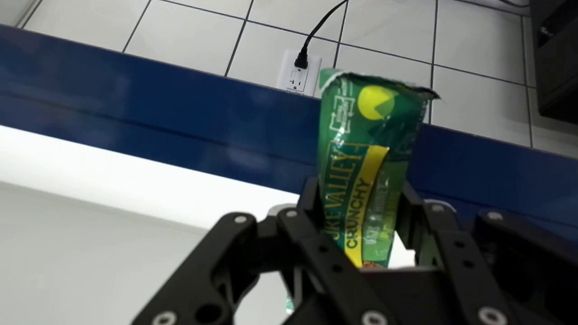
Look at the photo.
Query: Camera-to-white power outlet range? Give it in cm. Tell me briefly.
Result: Maybe 64.9 cm.
